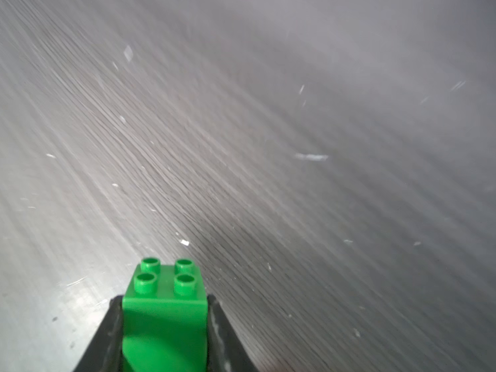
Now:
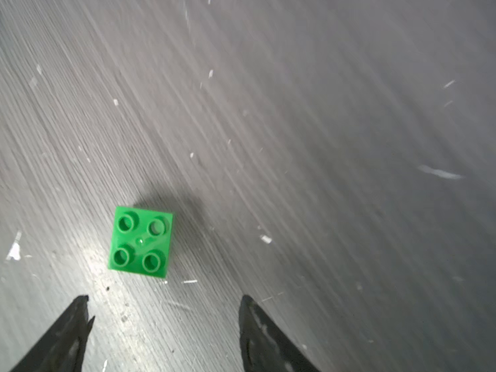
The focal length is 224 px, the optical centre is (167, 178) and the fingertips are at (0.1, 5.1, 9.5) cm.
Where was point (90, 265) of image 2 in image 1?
[38, 299]
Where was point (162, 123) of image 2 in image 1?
[89, 164]
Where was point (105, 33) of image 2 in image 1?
[40, 106]
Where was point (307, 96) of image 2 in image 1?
[198, 120]
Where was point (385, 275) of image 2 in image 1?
[288, 252]
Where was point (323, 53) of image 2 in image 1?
[203, 88]
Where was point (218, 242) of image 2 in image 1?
[145, 253]
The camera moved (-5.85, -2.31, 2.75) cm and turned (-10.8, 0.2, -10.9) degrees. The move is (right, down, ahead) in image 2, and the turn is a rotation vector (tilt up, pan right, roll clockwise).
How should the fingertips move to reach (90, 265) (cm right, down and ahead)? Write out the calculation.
Same point in image 1: (38, 299)
Lens distortion: small
Corrected for the turn = (38, 299) rotated by (10.8, -0.2, 10.9) degrees = (30, 225)
Parallax in x = 30 - 90 = -60 px
Pixels from centre = 30 - 167 = -137 px
Depth = (focal length · move right - pixels from centre · move ahead) / parallax = (224 · (-5.85) - (-137) · 2.75) / (-60) = (-1310.4 - (-376.75)) / (-60) = -933.65 / (-60) = 15.6 cm
Right of the camera ≈ -5.3 cm
Down from the camera ≈ 5.6 cm
Offset = (right, down, depth) - fingertips = (-5.3, 5.6, 15.6) - (0.1, 5.1, 9.5) = (-5.4, 0.5, 6.1) cm
Is that point where the fingertips would close? no
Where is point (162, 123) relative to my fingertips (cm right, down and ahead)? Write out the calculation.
Same point in image 1: (89, 164)
Lens distortion: small
Corrected for the turn = (89, 164) rotated by (10.8, -0.2, 10.9) degrees = (94, 105)
Parallax in x = 94 - 162 = -68 px
Pixels from centre = 94 - 167 = -73 px
Depth = (focal length · move right - pixels from centre · move ahead) / parallax = (224 · (-5.85) - (-73) · 2.75) / (-68) = (-1310.4 - (-200.75)) / (-68) = -1109.65 / (-68) = 16.3 cm
Right of the camera ≈ -0.3 cm
Down from the camera ≈ -3.7 cm
Offset = (right, down, depth) - fingertips = (-0.3, -3.7, 16.3) - (0.1, 5.1, 9.5) = (-0.4, -8.8, 6.8) cm
Is that point where the fingertips would close? no
